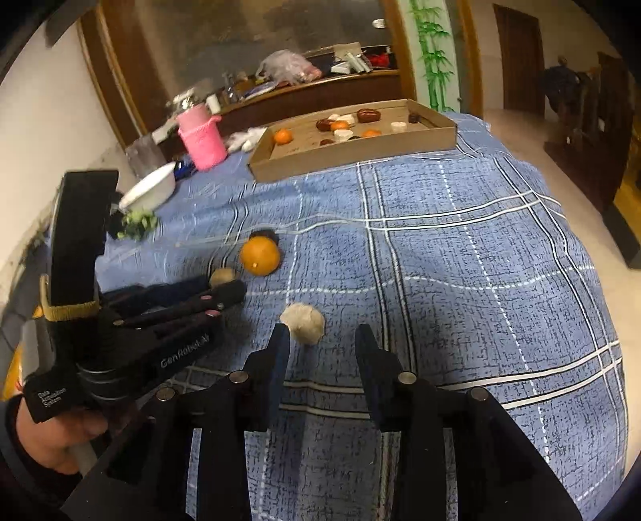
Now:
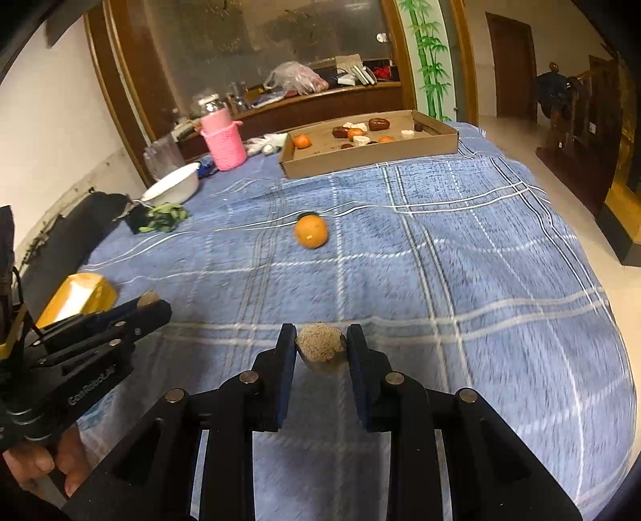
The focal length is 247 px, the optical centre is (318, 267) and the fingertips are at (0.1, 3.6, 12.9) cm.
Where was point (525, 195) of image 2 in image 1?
[535, 209]
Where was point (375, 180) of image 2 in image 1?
[347, 186]
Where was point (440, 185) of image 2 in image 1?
[428, 192]
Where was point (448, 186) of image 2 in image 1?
[439, 193]
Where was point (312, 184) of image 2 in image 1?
[277, 192]
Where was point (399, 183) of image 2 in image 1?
[377, 189]
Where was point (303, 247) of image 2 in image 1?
[251, 274]
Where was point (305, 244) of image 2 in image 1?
[252, 271]
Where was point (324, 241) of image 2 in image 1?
[275, 266]
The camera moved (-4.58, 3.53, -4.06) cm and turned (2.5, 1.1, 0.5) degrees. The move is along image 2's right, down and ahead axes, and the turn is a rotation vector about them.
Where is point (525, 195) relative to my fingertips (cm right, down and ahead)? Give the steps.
Match in image 1: (535, 209)
Lens distortion: too large to triangulate
Estimated depth ≈ 19.7 cm
Right of the camera ≈ 23.4 cm
Down from the camera ≈ -8.1 cm
Offset = (right, down, depth) − fingertips = (23.4, -8.1, 19.7) − (0.1, 3.6, 12.9) = (23.3, -11.7, 6.8) cm
Between the fingers? no
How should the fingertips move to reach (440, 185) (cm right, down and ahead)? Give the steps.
Match in image 1: (428, 192)
Lens distortion: too large to triangulate
Estimated depth ≈ 26.2 cm
Right of the camera ≈ 14.8 cm
Down from the camera ≈ -9.9 cm
Offset = (right, down, depth) − fingertips = (14.8, -9.9, 26.2) − (0.1, 3.6, 12.9) = (14.7, -13.5, 13.3) cm
Between the fingers? no
